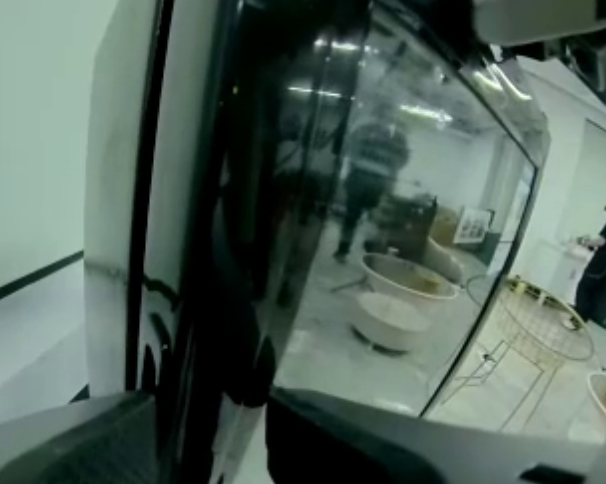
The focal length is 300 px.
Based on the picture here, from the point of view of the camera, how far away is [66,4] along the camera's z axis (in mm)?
518

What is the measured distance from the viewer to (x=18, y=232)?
58.0 centimetres

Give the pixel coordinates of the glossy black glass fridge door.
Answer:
(339,154)

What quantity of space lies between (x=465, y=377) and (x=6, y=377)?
2.233 metres

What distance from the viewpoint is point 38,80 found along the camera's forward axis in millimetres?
520

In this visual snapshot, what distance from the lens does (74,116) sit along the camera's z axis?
2.271 feet

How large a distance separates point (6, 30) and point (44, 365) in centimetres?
82.9

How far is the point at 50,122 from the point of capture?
60.6 centimetres

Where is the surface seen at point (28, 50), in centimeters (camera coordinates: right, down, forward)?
(-62.8, -48.8, 45.7)

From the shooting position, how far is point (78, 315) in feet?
2.322

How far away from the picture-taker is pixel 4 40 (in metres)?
0.381

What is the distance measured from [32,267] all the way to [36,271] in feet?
0.152

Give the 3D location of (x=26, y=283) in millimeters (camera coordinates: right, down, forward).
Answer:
(-842, 139, 676)

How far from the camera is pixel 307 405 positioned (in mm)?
84
